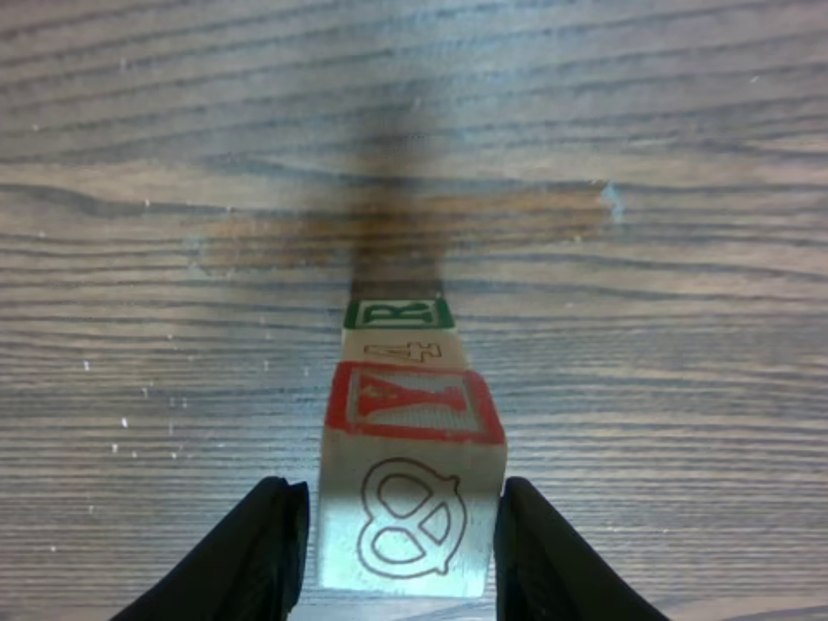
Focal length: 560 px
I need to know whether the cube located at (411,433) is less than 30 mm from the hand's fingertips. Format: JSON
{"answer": true}
